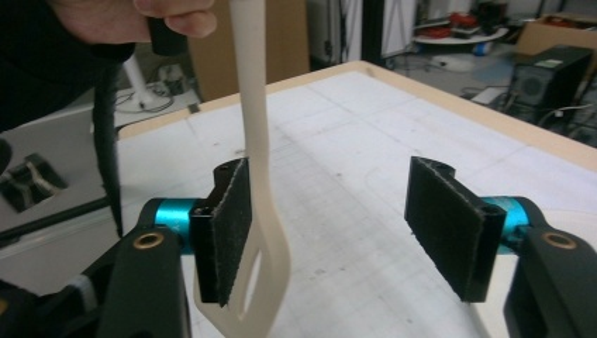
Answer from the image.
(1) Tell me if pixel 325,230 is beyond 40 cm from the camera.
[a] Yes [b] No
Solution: b
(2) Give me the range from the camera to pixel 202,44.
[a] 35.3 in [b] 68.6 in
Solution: b
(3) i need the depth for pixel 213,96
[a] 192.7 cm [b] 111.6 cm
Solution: a
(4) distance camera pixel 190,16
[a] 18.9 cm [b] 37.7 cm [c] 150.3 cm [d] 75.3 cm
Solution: a
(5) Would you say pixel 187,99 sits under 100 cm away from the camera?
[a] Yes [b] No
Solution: b
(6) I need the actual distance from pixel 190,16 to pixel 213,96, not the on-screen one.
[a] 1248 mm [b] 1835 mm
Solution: b
